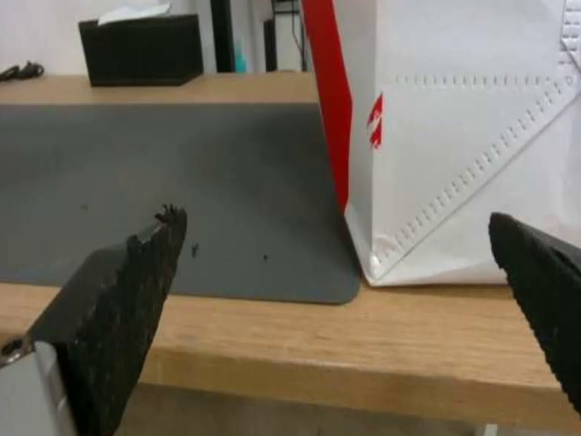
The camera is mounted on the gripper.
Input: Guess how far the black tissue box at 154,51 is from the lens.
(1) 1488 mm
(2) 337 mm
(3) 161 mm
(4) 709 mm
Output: 4
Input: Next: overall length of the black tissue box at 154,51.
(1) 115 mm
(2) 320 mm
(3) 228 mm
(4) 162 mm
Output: 3
